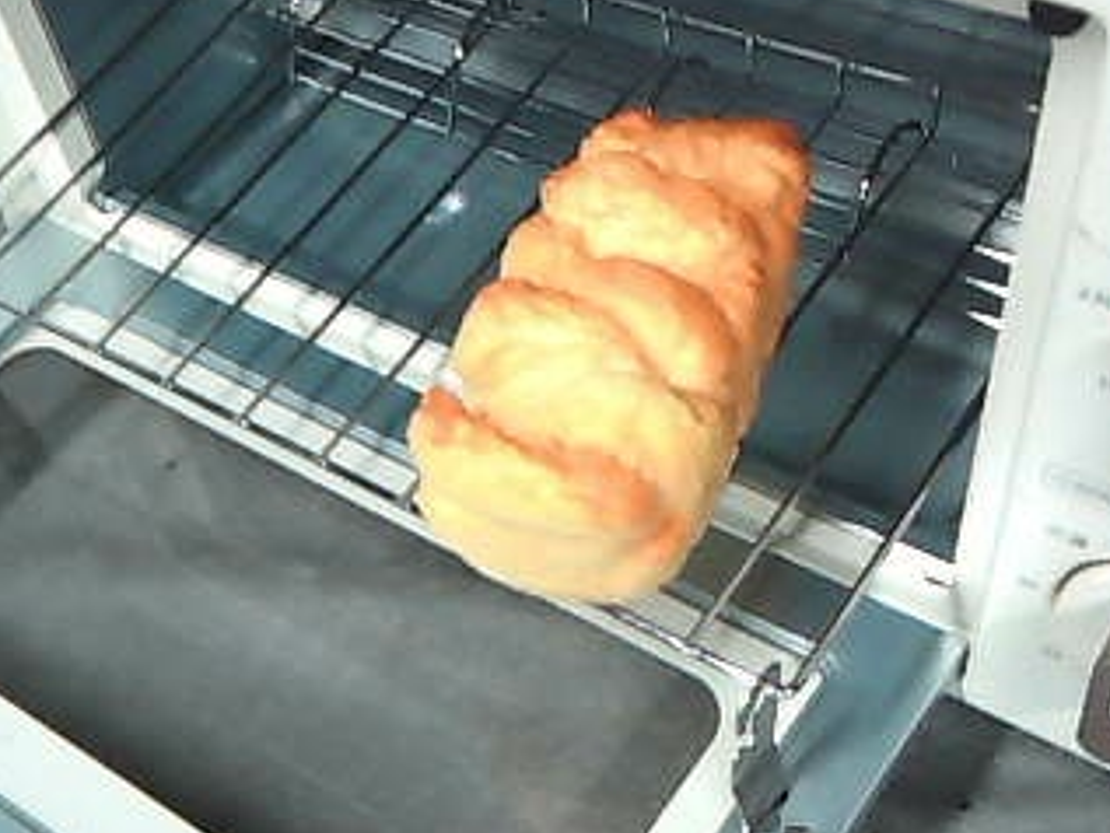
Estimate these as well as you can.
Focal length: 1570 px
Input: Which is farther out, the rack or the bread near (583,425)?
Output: rack
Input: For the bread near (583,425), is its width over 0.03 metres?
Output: yes
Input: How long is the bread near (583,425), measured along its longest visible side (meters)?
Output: 0.104
